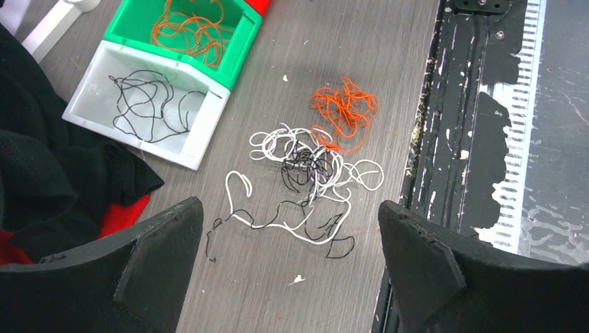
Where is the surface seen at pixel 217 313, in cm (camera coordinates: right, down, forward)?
(-9.9, 18.8, 38.5)

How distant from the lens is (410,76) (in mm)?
415

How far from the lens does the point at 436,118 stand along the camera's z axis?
399mm

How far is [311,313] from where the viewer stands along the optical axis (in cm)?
37.0

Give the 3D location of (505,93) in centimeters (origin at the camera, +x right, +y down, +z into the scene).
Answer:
(27.7, -9.9, 38.9)

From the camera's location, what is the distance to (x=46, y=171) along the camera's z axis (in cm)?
20.8

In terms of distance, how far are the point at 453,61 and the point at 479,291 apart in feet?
1.389

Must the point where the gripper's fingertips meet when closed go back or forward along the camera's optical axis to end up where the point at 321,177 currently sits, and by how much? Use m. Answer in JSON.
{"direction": "forward", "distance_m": 0.246}

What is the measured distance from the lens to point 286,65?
0.445 meters

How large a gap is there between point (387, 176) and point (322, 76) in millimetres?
170

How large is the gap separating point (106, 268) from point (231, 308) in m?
0.349

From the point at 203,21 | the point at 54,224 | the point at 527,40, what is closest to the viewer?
the point at 54,224

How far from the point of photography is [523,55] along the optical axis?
39.6 cm

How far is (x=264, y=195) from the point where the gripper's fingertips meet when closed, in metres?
0.263

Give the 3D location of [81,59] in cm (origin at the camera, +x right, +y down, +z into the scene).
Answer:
(-36.0, -18.5, 50.2)

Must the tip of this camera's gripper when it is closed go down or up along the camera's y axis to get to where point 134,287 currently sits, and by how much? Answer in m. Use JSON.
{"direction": "down", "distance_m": 0.017}

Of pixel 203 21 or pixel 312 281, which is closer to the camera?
pixel 312 281

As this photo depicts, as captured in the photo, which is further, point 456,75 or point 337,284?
point 456,75

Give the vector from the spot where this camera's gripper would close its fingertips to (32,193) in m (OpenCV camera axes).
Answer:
(-0.184, 0.000, 0.062)

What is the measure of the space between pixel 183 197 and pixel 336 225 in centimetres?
21.7

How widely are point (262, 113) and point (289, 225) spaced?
164 millimetres

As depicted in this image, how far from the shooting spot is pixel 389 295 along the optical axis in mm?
363

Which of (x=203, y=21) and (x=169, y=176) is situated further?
(x=203, y=21)

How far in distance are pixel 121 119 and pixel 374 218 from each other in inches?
14.83

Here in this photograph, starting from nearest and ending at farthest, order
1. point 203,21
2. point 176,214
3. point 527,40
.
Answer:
point 176,214, point 527,40, point 203,21

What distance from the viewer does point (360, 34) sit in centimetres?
43.9

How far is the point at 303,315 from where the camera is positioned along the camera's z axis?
37.1 cm
